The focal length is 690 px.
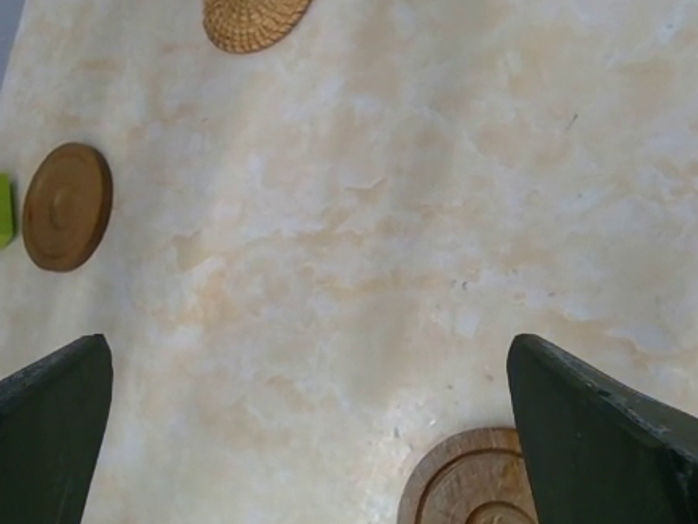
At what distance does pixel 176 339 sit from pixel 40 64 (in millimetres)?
334

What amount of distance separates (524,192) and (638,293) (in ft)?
0.25

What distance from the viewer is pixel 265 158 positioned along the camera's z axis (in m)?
0.46

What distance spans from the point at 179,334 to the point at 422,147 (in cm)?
21.5

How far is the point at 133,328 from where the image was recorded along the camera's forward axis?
0.51 metres

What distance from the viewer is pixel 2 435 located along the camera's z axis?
9.5 cm

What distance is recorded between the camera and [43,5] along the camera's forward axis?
0.65 meters

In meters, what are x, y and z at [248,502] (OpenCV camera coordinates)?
(-0.062, 0.148, 0.426)

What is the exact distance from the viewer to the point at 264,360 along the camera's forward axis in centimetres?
43.7

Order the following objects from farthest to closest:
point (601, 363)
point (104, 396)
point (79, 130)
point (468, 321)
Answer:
point (79, 130), point (468, 321), point (601, 363), point (104, 396)

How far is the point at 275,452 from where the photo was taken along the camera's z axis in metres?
0.42

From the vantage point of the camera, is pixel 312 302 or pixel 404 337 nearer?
pixel 404 337

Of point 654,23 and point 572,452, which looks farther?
point 654,23

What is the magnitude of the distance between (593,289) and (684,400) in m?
0.06

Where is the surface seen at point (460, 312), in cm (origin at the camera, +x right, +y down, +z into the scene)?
(5.9, 2.7, 37.0)

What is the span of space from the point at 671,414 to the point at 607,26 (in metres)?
0.30

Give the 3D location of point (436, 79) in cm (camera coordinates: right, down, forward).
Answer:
(5.1, -10.6, 40.0)

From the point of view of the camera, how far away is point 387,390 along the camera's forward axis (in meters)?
0.39

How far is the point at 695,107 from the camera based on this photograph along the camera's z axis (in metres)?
0.32

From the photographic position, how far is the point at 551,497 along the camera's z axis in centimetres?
12.4

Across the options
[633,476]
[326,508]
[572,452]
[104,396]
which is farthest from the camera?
[326,508]

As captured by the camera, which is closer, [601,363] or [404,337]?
[601,363]

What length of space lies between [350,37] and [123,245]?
236 millimetres
